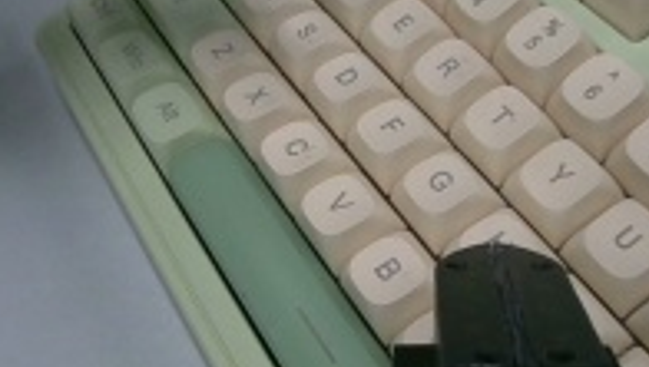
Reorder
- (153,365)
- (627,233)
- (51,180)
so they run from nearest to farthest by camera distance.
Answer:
(627,233) → (153,365) → (51,180)

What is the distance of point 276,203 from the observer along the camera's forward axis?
159 mm

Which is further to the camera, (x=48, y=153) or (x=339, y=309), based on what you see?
(x=48, y=153)

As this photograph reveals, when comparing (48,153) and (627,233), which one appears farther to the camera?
(48,153)

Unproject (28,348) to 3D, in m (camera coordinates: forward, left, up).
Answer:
(0.184, 0.071, -0.041)

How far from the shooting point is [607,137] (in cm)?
13.8

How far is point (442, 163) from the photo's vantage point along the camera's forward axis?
5.80 inches

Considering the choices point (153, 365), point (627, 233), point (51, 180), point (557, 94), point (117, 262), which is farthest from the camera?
point (51, 180)

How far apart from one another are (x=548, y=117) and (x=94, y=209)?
0.124 metres

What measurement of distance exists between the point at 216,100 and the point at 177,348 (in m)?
0.059

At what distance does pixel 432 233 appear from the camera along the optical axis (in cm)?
14.0

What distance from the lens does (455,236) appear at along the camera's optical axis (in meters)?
0.138

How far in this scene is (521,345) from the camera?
0.072 m

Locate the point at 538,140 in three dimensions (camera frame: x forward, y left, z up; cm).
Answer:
(14.4, -4.4, 0.9)

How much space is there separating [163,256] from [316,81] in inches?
2.05

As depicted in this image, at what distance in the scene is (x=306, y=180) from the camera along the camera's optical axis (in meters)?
0.155

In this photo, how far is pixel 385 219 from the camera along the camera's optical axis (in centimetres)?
14.5

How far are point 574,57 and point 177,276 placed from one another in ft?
0.316

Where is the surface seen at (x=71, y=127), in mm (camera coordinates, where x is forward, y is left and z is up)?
(226, 73, 16)

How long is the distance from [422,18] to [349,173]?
44 mm

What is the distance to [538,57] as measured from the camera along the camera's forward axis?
152 mm

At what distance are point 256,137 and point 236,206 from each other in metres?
0.018

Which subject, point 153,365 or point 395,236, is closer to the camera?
point 395,236
